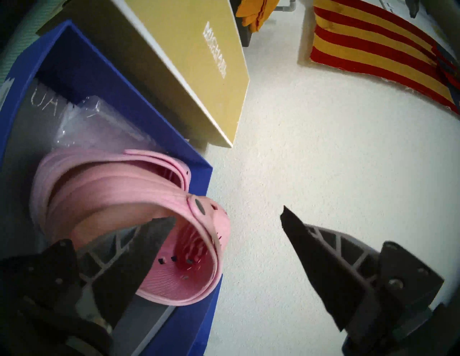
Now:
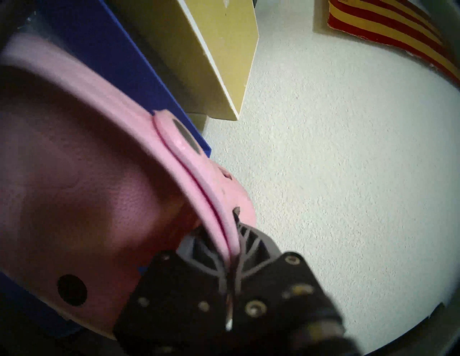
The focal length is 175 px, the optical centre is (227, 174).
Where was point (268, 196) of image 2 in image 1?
[254, 201]
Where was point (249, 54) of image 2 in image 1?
[241, 98]
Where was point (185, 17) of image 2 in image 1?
[198, 105]
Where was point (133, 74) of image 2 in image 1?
[168, 135]
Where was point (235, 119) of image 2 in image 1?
[230, 147]
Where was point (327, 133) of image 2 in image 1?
[300, 154]
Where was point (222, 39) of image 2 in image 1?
[220, 102]
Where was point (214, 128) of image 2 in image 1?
[214, 150]
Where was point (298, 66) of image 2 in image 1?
[282, 98]
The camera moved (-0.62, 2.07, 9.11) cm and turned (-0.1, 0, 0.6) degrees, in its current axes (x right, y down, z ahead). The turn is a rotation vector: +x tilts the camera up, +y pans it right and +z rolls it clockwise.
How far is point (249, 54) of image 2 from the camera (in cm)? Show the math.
In image 1: (241, 98)
Lens distortion: too large to triangulate
Depth by eye ≈ 21.5 cm
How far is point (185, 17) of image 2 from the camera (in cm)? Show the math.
In image 1: (198, 105)
Lens distortion: too large to triangulate
Depth by eye ≈ 8.9 cm
